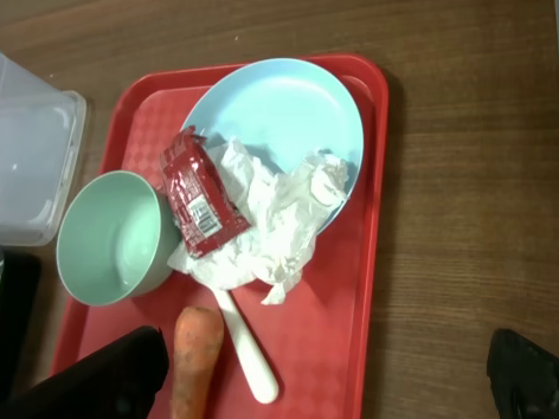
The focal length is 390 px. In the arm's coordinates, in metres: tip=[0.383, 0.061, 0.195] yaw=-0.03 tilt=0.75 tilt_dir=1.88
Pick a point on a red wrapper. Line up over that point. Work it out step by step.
Red wrapper: pixel (211, 219)
Spot straight below the gripper: (406, 323)
Error right in the image ≈ -0.148 m
Error up in the image ≈ 0.079 m
Image right, in the arm's axes = (cos(yaw), sin(yaw)) = (cos(-0.03), sin(-0.03)) = (1.000, -0.030)
Image up, in the arm's axes = (-sin(yaw), cos(yaw)) = (0.030, 1.000)
Move = error right × image right + error up × image up = -0.148 × (1.000, -0.030) + 0.079 × (0.030, 1.000) = (-0.146, 0.083) m
Goal = tip + move = (0.383, 0.061) + (-0.146, 0.083) = (0.237, 0.144) m
Distance to move = √((-0.146)² + 0.083²) = 0.168 m
Already lined up (within 0.02 m)? 0.168 ≥ 0.02, so no
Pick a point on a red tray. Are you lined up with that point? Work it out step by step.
Red tray: pixel (310, 330)
Spot straight below the gripper: (406, 323)
Error right in the image ≈ -0.075 m
Error up in the image ≈ -0.007 m
Image right, in the arm's axes = (cos(yaw), sin(yaw)) = (cos(-0.03), sin(-0.03)) = (1.000, -0.030)
Image up, in the arm's axes = (-sin(yaw), cos(yaw)) = (0.030, 1.000)
Move = error right × image right + error up × image up = -0.075 × (1.000, -0.030) + (-0.007) × (0.030, 1.000) = (-0.075, -0.005) m
Goal = tip + move = (0.383, 0.061) + (-0.075, -0.005) = (0.308, 0.056) m
Distance to move = √((-0.075)² + (-0.005)²) = 0.075 m
Lined up (within 0.02 m)? 0.075 ≥ 0.02, so no
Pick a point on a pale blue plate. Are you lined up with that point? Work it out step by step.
Pale blue plate: pixel (282, 105)
Spot straight below the gripper: (406, 323)
Error right in the image ≈ -0.105 m
Error up in the image ≈ 0.192 m
Image right, in the arm's axes = (cos(yaw), sin(yaw)) = (cos(-0.03), sin(-0.03)) = (1.000, -0.030)
Image up, in the arm's axes = (-sin(yaw), cos(yaw)) = (0.030, 1.000)
Move = error right × image right + error up × image up = -0.105 × (1.000, -0.030) + 0.192 × (0.030, 1.000) = (-0.099, 0.195) m
Goal = tip + move = (0.383, 0.061) + (-0.099, 0.195) = (0.284, 0.256) m
Distance to move = √((-0.099)² + 0.195²) = 0.219 m
Lined up (within 0.02 m)? 0.219 ≥ 0.02, so no
